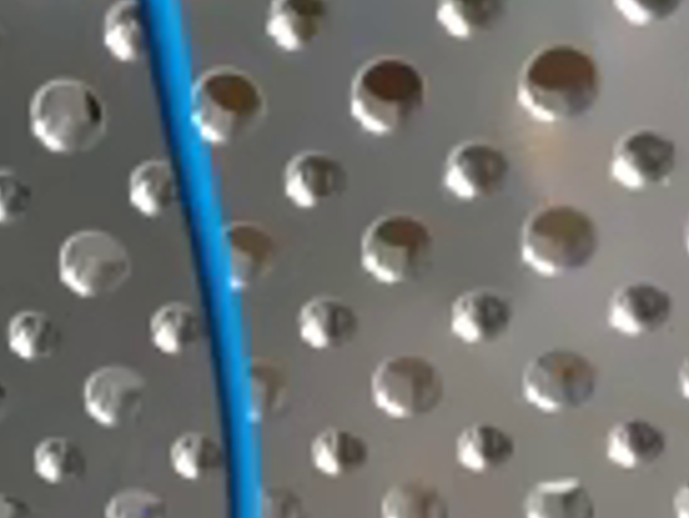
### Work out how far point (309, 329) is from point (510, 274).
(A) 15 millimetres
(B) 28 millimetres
B

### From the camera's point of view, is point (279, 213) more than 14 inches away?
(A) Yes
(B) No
B

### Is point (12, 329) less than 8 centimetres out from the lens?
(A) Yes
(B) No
B

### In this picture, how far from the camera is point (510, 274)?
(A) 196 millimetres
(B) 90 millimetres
A

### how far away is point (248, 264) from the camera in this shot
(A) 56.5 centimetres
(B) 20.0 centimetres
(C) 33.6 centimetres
B

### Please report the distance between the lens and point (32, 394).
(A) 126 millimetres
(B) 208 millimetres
B

